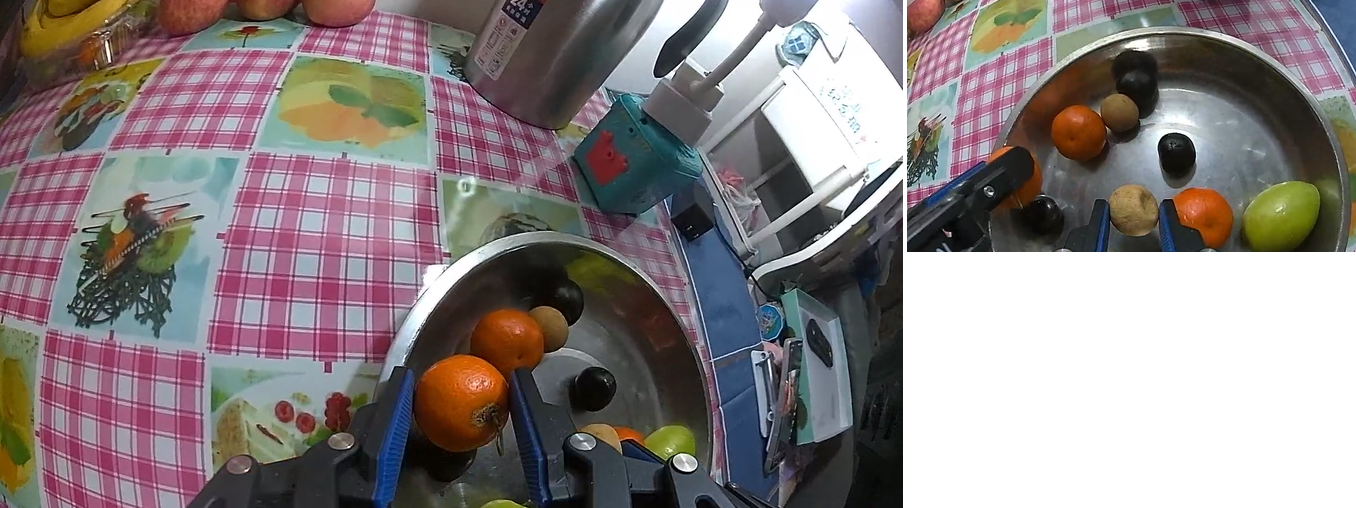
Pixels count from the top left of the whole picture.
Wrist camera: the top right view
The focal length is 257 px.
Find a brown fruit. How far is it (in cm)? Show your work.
Position in the image: (1133, 216)
Edge pixels: (1132, 184), (1137, 236)
Size in pixels = √((1137 - 1132)² + (236 - 184)²) = 52 px
Physical size ≈ 2.6 cm
Depth = focal length · physical size / size in pixels = 257 · 2.6 / 52 = 12.9 cm
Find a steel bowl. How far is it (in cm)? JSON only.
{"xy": [1337, 147], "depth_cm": 11.8}
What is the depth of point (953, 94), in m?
0.239
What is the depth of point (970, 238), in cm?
6.0
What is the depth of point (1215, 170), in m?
0.162
